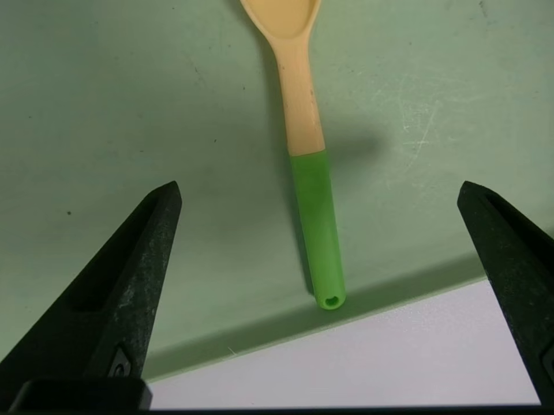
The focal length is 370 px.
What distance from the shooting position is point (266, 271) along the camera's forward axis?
17.3 centimetres

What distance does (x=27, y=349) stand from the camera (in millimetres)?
68

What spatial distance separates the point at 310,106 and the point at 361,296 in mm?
95

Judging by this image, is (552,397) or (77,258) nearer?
(552,397)

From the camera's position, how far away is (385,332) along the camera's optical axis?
0.194m

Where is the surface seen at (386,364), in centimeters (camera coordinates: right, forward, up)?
(6.1, 20.2, -8.6)

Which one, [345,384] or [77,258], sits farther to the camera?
[345,384]

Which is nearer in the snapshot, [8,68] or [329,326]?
[8,68]

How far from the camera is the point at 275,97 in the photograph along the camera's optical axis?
5.68 inches

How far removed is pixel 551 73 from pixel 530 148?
0.031 metres

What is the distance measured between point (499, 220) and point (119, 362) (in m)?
0.099

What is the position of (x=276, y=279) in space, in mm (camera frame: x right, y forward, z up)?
(0, 174, -33)

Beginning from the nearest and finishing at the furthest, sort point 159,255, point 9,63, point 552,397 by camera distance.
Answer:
point 552,397 → point 159,255 → point 9,63

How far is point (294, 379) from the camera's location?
202 millimetres

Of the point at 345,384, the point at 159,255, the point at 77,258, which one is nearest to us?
the point at 159,255

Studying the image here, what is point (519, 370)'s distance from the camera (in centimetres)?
21.1

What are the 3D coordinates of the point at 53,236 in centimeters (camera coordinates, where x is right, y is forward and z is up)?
(-9.4, 16.0, -1.2)

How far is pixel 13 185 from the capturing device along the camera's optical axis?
15.1cm

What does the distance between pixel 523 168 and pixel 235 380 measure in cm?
17.6

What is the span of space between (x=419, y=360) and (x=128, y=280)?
0.178 meters

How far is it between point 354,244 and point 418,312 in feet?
0.186

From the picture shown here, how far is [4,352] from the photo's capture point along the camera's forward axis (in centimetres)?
18.1

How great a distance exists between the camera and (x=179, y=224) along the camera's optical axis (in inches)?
6.35
